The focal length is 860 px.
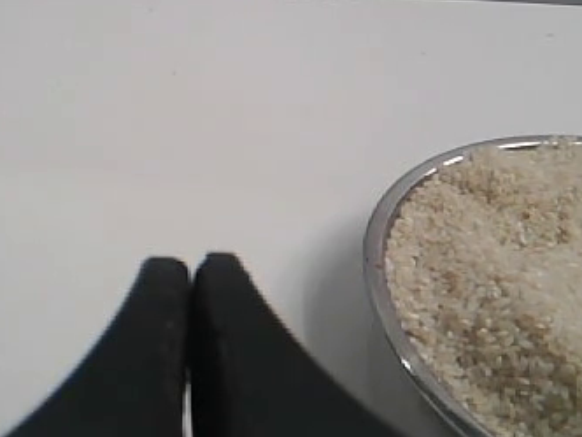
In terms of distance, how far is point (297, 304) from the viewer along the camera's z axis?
38.7 centimetres

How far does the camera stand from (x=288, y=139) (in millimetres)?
492

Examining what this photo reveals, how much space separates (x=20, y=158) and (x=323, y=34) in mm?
248

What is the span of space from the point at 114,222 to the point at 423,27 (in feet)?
1.010

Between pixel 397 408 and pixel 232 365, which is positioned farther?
pixel 397 408

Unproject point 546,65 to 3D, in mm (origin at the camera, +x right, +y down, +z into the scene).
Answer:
(168, -102, 593)

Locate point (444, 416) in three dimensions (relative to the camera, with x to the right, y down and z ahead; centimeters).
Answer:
(4.7, 6.1, 28.8)

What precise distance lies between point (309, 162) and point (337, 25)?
0.584 feet

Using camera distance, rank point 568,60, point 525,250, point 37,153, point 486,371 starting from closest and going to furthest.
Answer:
point 486,371, point 525,250, point 37,153, point 568,60

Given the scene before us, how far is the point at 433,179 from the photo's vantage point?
1.286 feet

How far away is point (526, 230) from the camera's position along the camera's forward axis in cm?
38.6

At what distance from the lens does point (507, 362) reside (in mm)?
324

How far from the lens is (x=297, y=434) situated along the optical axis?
7.7 centimetres

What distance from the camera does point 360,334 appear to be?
379 millimetres

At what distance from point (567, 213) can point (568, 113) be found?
169 millimetres

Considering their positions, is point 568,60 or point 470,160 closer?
point 470,160

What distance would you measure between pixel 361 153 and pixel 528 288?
15.8cm

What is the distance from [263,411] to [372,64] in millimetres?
511

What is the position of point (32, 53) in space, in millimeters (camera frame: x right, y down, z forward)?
(-168, -107, 542)

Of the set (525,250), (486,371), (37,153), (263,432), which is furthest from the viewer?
(37,153)

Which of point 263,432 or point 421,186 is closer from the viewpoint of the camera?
point 263,432

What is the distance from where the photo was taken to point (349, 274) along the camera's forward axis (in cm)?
40.8

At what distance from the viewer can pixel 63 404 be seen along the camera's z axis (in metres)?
0.080
